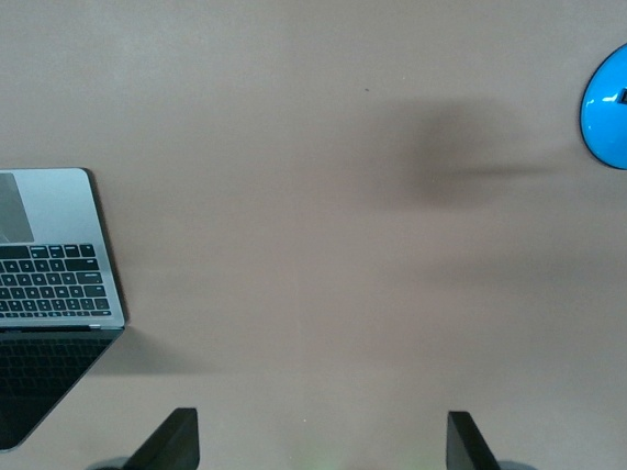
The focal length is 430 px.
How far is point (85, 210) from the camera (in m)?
0.508
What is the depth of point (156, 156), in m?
0.494
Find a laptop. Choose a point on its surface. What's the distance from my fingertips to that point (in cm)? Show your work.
Where the fingertips would meet: pixel (326, 420), depth: about 16.4 cm
Laptop: pixel (62, 313), depth: about 55.9 cm
Forward = object depth - fingertip depth = 55.9 - 16.4 = 39.5 cm
Right of the fingertips: about -37.7 cm
Down from the fingertips: about 0.4 cm
Straight-line distance = sqrt(forward^2 + right^2 + down^2) = sqrt(39.5^2 + (-37.7)^2 + 0.4^2) = 54.6 cm
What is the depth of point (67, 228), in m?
0.516
